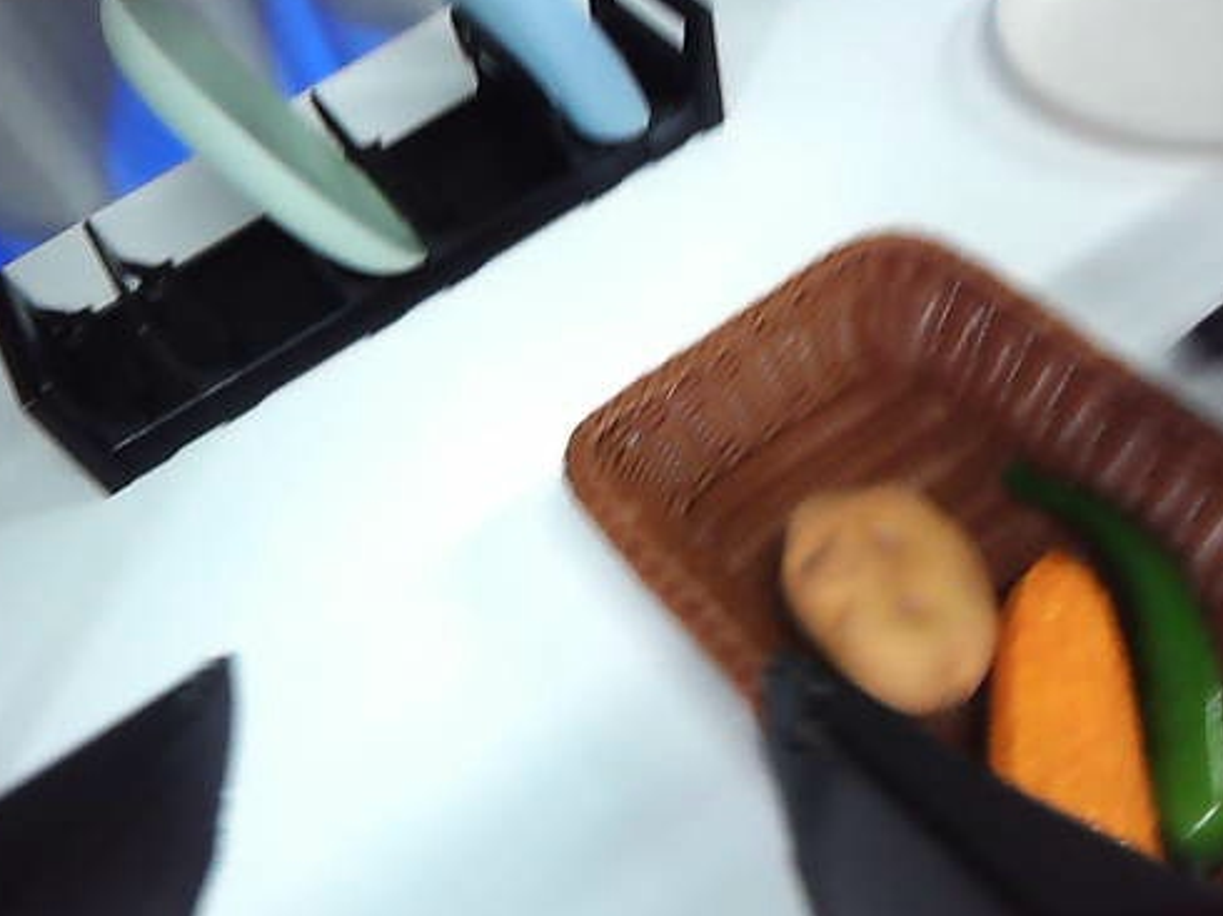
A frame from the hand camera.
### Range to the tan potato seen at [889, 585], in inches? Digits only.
15.8

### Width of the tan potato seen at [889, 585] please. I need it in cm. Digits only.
8.9

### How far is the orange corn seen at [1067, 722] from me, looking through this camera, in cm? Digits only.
37.5

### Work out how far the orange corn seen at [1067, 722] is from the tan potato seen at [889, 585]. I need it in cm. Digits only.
7.0

